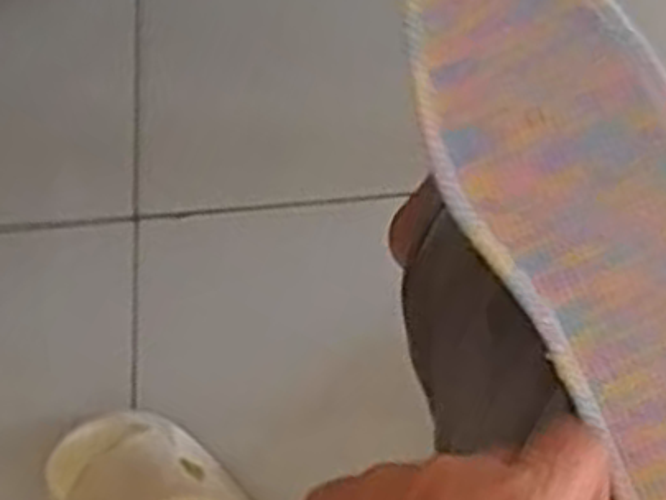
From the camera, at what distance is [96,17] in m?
1.20

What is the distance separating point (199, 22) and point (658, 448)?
0.81 meters

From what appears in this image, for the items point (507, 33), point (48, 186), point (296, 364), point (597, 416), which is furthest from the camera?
point (48, 186)

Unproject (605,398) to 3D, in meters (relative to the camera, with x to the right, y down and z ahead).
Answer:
(0.082, 0.045, 0.332)

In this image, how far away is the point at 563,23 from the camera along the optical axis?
0.36 m

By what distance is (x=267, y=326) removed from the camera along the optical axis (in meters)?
1.02

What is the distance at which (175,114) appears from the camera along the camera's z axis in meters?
1.05

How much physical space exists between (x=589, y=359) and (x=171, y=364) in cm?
70.0

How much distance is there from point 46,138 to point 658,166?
3.187ft

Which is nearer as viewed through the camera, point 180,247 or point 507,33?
point 507,33

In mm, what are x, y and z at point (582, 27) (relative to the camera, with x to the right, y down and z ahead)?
(81, -72, 362)

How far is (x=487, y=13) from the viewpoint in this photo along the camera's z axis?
14.75 inches

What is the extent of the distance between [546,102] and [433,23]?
1.93 inches

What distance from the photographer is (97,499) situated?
2.952 ft

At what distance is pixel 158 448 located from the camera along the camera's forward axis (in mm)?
914

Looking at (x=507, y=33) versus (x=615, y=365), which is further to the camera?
(x=507, y=33)

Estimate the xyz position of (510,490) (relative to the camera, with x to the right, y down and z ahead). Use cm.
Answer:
(4.4, 6.0, 27.8)

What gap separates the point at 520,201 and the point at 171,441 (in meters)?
0.62

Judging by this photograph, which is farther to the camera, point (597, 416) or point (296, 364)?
point (296, 364)

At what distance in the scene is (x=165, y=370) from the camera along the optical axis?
1.00m

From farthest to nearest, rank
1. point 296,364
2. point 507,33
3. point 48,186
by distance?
point 48,186, point 296,364, point 507,33

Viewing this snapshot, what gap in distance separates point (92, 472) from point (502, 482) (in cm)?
67.1

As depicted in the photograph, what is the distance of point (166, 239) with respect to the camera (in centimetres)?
102.2
